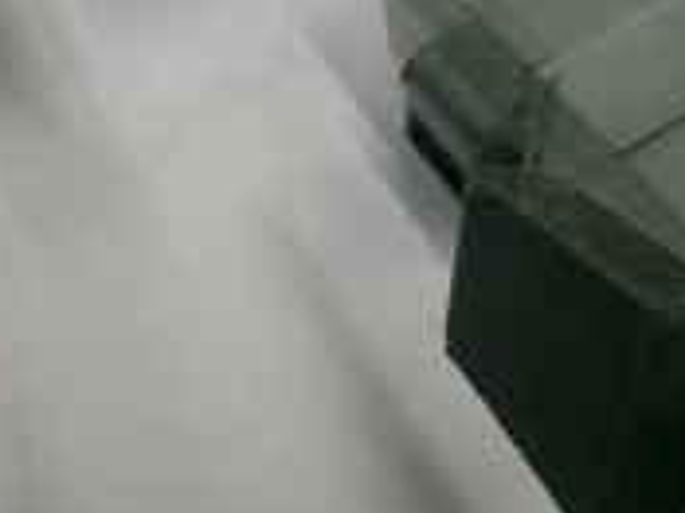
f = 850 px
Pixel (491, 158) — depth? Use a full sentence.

From the viewpoint of this photo, pixel (491, 158) is 15.0 centimetres away.

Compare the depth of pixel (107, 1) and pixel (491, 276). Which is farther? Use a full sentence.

Of pixel (107, 1) and pixel (491, 276), the camera is farther from pixel (107, 1).

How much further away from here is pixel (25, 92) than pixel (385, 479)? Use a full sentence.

Pixel (25, 92) is farther from the camera than pixel (385, 479) by 4.8 centimetres.

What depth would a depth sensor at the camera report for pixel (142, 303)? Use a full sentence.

The scene depth at pixel (142, 303) is 17.4 centimetres.

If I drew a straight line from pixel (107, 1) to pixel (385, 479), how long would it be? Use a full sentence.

Between pixel (107, 1) and pixel (385, 479), the distance is 13.7 centimetres.

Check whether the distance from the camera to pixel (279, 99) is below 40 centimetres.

Yes

